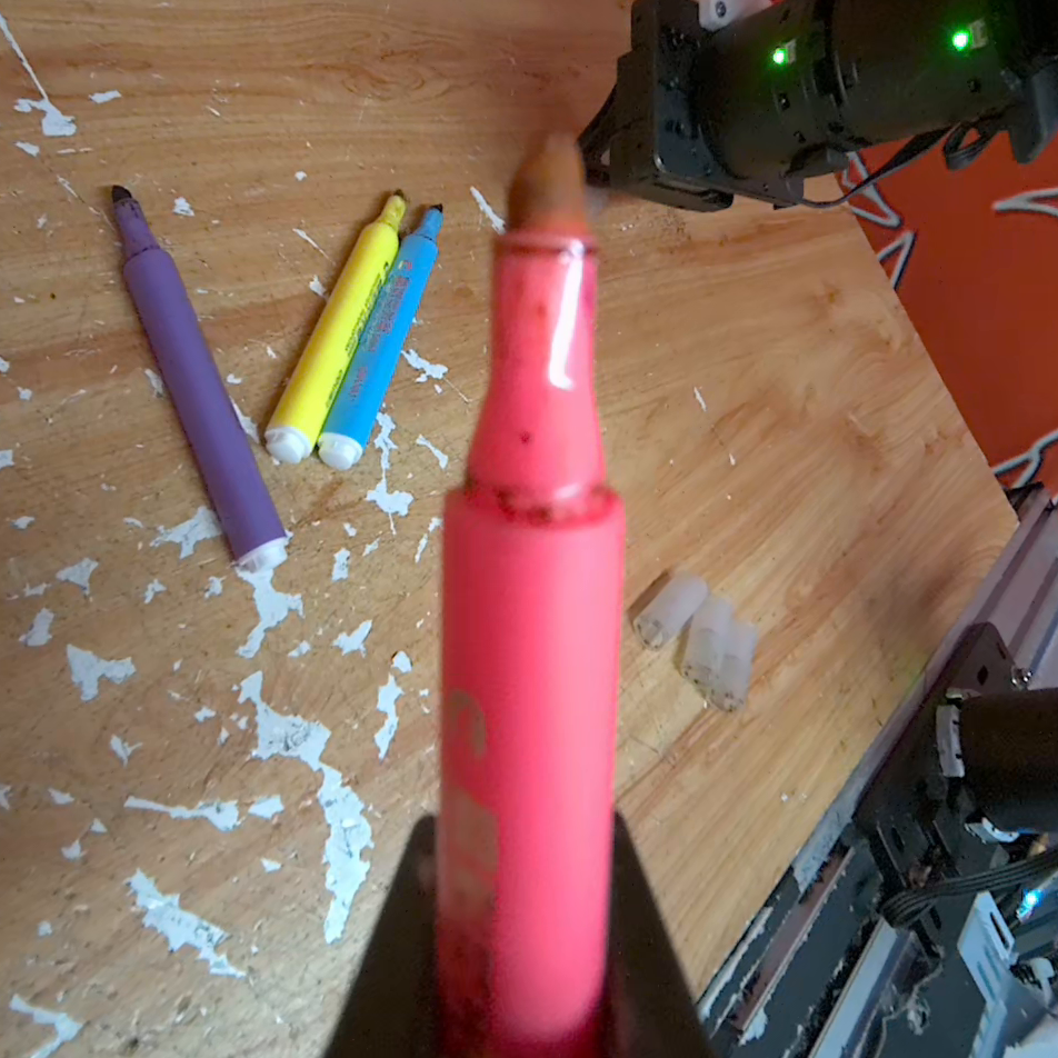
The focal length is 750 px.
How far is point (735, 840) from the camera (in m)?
0.300
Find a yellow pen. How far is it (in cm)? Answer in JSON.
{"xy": [323, 362], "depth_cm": 25.4}
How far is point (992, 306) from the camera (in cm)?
61.6
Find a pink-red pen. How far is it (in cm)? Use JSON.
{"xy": [531, 511], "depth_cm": 5.5}
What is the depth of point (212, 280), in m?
0.255
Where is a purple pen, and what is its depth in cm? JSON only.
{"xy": [220, 446], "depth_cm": 22.4}
